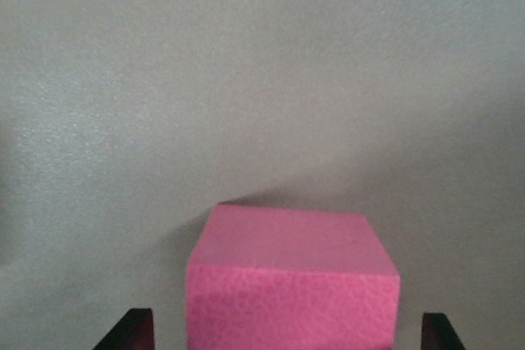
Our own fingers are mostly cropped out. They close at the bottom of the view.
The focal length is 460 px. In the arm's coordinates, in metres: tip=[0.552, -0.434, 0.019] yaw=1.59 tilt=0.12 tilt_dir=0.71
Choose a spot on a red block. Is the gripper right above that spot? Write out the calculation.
Red block: at (291, 335)
Where the gripper would land: (288, 335)
Error right in the picture: about 0.000 m
Error up in the picture: about 0.019 m
Picture right, in the arm's axes = (cos(yaw), sin(yaw)) = (cos(1.59), sin(1.59)) = (-0.019, 1.000)
Picture up, in the arm's axes = (-sin(yaw), cos(yaw)) = (-1.000, -0.019)
Move = error right * picture right + error up * picture up = 0.000 * (-0.019, 1.000) + 0.019 * (-1.000, -0.019) = (-0.019, 0.000) m
Goal = tip + move = (0.552, -0.434) + (-0.019, 0.000) = (0.533, -0.434) m
Length of the move = sqrt((-0.019)^2 + 0.000^2) = 0.019 m
Lined up (within 0.02 m)? 0.019 < 0.02, so yes
